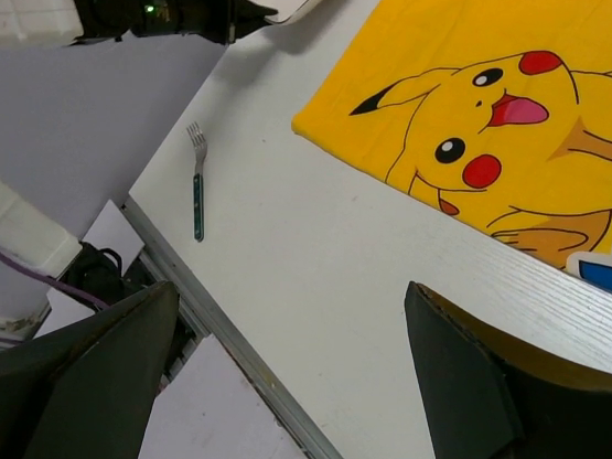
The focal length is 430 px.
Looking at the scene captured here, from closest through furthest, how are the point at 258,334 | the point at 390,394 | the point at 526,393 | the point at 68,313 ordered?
1. the point at 526,393
2. the point at 390,394
3. the point at 258,334
4. the point at 68,313

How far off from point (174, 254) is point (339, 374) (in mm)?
341

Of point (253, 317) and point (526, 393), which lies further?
point (253, 317)

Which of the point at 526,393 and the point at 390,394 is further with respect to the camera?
the point at 390,394

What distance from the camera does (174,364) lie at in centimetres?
54.8

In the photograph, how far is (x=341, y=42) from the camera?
1.985ft

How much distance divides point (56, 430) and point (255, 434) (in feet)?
1.302

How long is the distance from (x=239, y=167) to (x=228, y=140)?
67 mm

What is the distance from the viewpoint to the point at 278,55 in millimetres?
686

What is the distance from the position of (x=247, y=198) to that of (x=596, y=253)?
41.0cm

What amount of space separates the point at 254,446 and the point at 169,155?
52.1cm

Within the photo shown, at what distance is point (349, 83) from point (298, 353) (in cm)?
34.3

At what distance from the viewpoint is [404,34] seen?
1.752 ft

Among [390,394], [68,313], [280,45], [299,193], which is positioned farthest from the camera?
[68,313]

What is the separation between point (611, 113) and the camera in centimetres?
35.9

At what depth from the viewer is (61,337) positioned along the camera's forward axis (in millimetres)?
93

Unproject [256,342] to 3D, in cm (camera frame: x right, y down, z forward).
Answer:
(-5.6, 12.9, 48.8)

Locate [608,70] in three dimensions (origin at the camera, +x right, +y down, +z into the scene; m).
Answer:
(0.263, -0.139, 0.375)

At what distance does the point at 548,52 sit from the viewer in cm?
41.4

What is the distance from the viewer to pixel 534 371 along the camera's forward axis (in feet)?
0.243

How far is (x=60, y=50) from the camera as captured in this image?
681 millimetres

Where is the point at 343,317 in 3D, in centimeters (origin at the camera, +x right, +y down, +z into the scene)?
(3.8, 8.9, 43.5)

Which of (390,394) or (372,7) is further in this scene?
(372,7)
